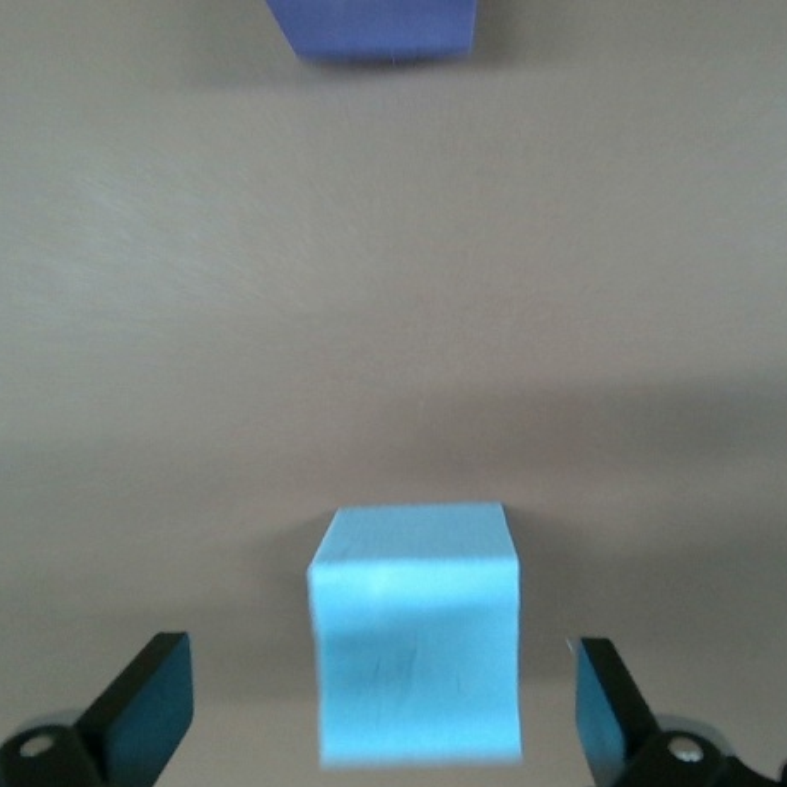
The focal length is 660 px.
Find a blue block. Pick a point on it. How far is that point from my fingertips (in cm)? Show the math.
Where the fingertips would meet: pixel (391, 652), depth ≈ 16.4 cm
Blue block: pixel (413, 584), depth ≈ 16.6 cm
Forward = object depth - fingertip depth = 16.6 - 16.4 = 0.2 cm
Right of the fingertips ≈ 0.6 cm
Down from the fingertips ≈ -1.7 cm
Distance = sqrt(forward^2 + right^2 + down^2) = sqrt(0.2^2 + 0.6^2 + (-1.7)^2) = 1.8 cm
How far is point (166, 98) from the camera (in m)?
0.22
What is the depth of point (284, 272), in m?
0.23
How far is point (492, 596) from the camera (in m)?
0.17
